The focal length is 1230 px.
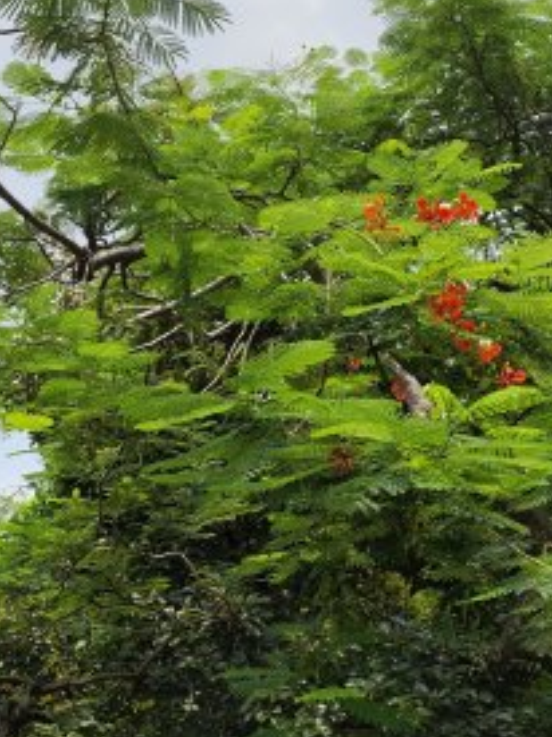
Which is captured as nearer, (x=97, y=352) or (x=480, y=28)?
(x=97, y=352)

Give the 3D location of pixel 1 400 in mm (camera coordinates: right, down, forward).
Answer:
(-1310, 152, 5795)

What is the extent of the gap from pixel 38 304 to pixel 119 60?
1.54m

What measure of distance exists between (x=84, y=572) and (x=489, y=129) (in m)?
4.37

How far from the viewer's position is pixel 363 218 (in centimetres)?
512

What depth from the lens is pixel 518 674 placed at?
29.2 feet

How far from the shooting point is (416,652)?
303 inches

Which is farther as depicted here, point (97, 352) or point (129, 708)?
point (129, 708)

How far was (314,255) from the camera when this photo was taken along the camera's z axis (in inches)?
188

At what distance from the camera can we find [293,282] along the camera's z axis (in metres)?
4.86

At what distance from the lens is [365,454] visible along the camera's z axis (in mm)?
3896

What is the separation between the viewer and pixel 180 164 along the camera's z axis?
5.42 m

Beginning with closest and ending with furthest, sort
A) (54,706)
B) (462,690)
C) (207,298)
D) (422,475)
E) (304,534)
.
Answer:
(422,475), (304,534), (207,298), (462,690), (54,706)

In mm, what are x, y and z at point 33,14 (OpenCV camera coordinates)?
(-830, -1202, 4261)

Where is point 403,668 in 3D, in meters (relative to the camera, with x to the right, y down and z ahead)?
(0.81, 1.90, 7.72)

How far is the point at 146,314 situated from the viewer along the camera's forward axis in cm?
577

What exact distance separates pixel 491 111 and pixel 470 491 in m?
5.91

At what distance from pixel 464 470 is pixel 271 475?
0.91 metres

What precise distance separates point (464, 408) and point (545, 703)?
526cm

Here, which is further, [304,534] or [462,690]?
[462,690]

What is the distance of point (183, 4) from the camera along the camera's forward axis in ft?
14.0

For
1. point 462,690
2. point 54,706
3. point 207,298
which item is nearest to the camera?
point 207,298

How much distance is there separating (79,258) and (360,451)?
288 centimetres
